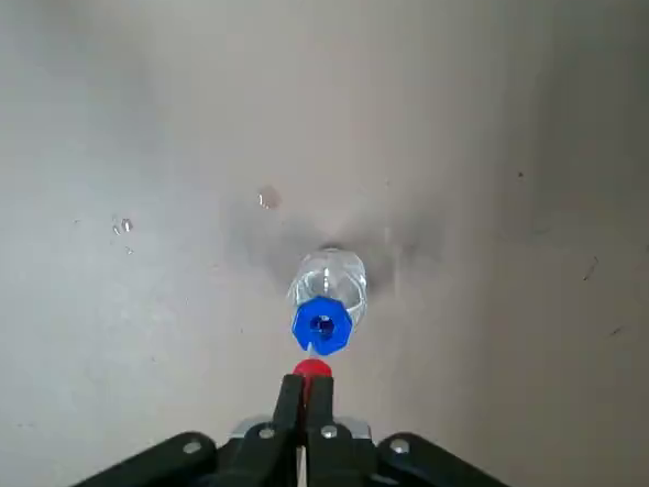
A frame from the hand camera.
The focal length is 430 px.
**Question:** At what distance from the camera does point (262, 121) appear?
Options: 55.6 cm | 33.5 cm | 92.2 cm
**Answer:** 33.5 cm

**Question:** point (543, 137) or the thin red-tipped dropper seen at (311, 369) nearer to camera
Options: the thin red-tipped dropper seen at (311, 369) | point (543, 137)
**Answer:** the thin red-tipped dropper seen at (311, 369)

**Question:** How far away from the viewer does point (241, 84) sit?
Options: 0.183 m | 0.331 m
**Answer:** 0.331 m

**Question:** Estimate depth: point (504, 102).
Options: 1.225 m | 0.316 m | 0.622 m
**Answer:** 0.316 m

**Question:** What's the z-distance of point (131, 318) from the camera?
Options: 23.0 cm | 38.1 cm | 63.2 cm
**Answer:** 38.1 cm

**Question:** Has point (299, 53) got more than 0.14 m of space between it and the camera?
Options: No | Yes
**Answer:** Yes

